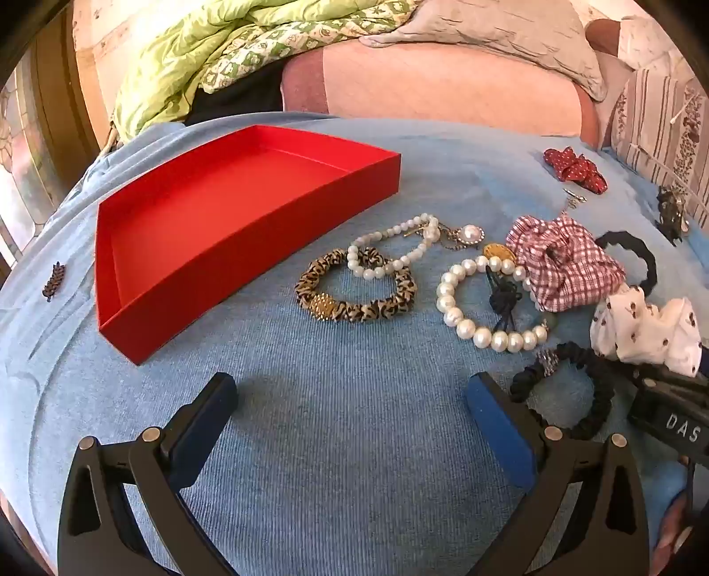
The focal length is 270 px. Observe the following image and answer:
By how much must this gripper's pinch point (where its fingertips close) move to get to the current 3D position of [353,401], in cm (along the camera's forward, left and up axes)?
(-2.0, -0.1, -1.0)

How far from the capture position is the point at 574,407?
9.5 centimetres

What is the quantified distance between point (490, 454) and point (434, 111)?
1.893 feet

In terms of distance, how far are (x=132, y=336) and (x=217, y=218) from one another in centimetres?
13.0

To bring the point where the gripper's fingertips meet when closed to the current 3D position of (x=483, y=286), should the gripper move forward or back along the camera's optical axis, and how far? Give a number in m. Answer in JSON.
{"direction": "forward", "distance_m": 0.021}

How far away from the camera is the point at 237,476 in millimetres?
87

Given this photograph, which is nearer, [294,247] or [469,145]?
[294,247]

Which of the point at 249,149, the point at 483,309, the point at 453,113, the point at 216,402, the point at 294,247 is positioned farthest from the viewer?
the point at 453,113

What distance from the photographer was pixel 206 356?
0.412ft

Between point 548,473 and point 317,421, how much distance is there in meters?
0.09

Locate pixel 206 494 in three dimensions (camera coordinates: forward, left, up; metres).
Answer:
(0.079, 0.062, -0.083)

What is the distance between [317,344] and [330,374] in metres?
0.02

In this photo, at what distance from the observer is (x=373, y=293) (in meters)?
0.15

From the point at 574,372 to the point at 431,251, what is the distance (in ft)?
0.39

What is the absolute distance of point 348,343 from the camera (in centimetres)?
13.0

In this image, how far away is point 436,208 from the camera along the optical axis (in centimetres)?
20.8

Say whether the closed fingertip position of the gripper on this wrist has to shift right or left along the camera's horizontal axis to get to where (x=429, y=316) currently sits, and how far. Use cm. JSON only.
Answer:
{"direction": "right", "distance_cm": 4.1}

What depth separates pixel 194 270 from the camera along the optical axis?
12.1cm

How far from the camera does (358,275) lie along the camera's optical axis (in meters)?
0.16

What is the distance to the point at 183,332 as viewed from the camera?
0.446 ft

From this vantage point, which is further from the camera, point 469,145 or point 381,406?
point 469,145

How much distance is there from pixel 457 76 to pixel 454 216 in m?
0.45

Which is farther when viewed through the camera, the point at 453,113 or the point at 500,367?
the point at 453,113

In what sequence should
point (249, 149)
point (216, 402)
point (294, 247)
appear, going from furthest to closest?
1. point (249, 149)
2. point (294, 247)
3. point (216, 402)

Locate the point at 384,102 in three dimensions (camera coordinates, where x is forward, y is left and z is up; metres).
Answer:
(0.440, -0.064, 0.385)

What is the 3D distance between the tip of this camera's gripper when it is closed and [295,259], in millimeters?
79

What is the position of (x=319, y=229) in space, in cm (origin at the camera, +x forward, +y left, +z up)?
(17.8, 2.2, 4.5)
